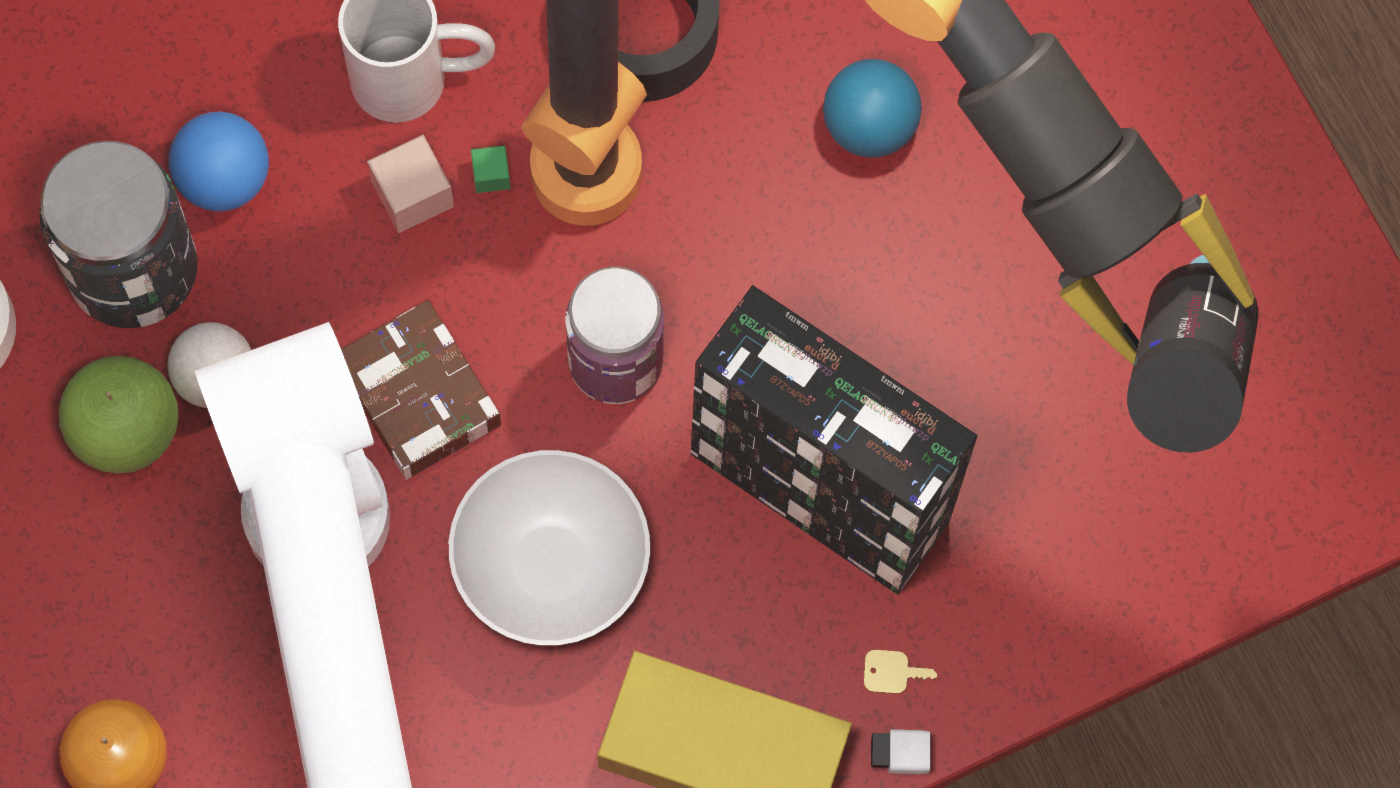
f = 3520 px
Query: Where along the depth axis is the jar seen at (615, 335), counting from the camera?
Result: 225 cm, roughly.
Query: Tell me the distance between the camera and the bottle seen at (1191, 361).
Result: The camera is 194 cm from the bottle seen at (1191, 361).
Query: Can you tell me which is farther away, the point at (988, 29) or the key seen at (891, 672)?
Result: The key seen at (891, 672), by depth.
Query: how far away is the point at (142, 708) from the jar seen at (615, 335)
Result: It comes to 38 cm.
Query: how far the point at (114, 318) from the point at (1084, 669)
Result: It comes to 68 cm.
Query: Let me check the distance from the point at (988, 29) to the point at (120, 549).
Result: Around 72 cm, point to point.
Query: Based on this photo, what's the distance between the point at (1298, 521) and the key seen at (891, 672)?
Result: Just about 29 cm.
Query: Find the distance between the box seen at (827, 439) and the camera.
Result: I'd say 213 cm.
